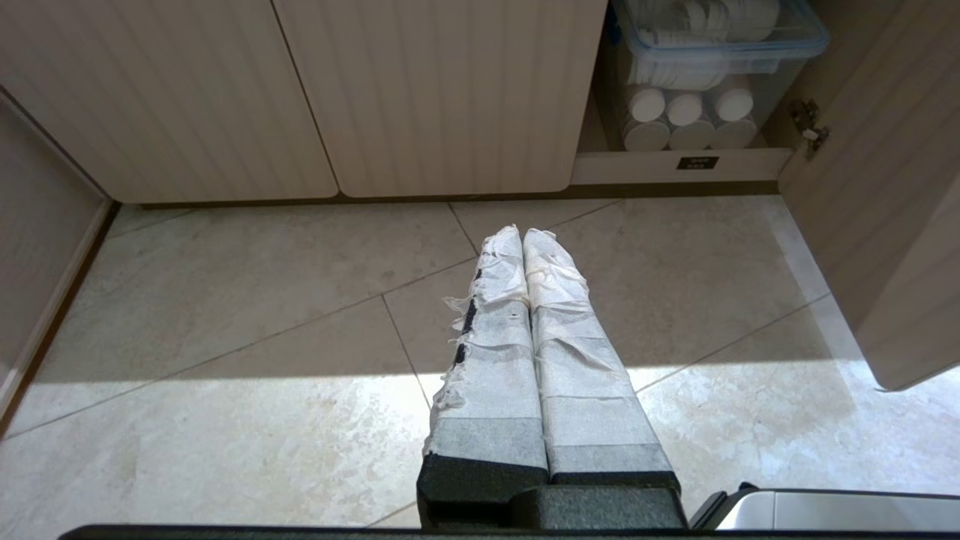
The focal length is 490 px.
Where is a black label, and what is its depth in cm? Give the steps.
Pixel: (701, 163)
Edge pixels: (679, 162), (717, 162)
Span in the image = 717 - 679 = 38 px
Physical span ≈ 7.2 cm
Distance = focal length * physical span / span in the image = 490 * 7.2 / 38 = 92.8 cm
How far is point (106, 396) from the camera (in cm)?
77.5
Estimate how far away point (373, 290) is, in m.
0.88
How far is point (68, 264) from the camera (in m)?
0.87
